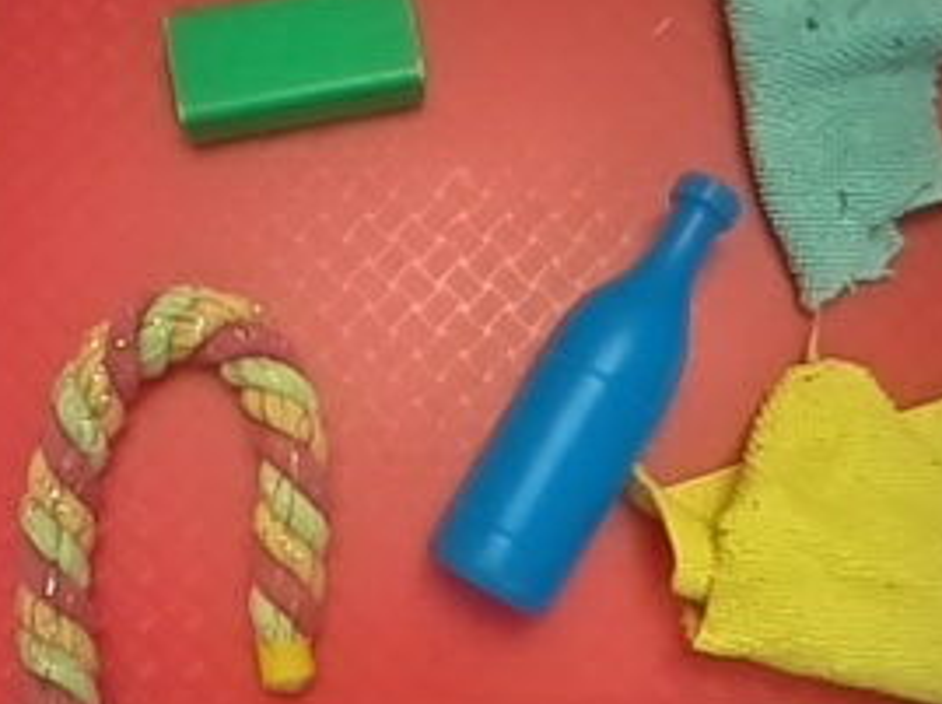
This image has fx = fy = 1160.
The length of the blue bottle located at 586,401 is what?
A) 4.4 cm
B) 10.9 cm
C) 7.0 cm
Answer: B
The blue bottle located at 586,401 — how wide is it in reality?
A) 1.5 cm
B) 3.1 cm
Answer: B
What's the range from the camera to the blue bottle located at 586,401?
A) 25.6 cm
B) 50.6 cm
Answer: A
